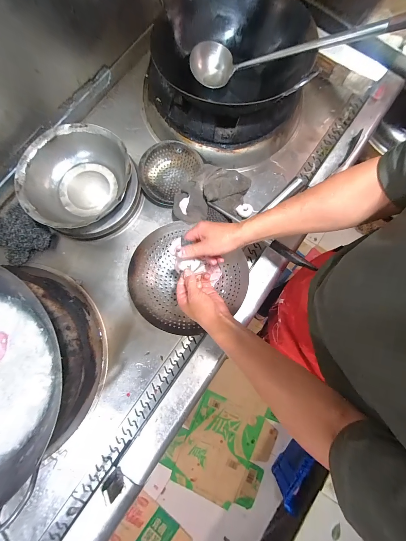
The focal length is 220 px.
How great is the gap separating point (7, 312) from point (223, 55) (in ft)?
3.022

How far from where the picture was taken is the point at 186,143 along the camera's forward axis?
0.668 m

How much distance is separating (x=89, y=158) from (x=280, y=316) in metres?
0.705

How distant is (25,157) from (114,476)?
81.2 cm

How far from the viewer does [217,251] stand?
1.429 ft

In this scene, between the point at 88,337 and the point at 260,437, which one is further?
the point at 260,437

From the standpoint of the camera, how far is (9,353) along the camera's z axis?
480mm

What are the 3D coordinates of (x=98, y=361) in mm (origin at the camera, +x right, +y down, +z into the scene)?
(-277, 241, 587)

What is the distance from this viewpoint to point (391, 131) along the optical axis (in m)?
1.114

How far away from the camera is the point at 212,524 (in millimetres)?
1120

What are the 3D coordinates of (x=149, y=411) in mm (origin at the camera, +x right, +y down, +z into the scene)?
(-140, 367, 578)

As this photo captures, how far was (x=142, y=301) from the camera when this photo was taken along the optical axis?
22.00 inches

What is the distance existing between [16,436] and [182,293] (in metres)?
0.441

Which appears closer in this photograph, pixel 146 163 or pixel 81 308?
pixel 81 308

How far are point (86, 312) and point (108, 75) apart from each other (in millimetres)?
738

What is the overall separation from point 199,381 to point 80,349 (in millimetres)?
302

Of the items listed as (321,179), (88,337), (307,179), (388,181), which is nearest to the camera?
(388,181)

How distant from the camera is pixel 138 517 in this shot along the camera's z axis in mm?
1113

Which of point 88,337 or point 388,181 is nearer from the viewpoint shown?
point 388,181

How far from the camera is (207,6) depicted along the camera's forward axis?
635 millimetres

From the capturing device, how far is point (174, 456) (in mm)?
1175

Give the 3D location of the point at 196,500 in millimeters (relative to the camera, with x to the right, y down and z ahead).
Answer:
(-32, 1189, 1144)

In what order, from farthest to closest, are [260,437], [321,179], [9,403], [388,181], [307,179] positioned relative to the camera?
[260,437], [307,179], [321,179], [9,403], [388,181]
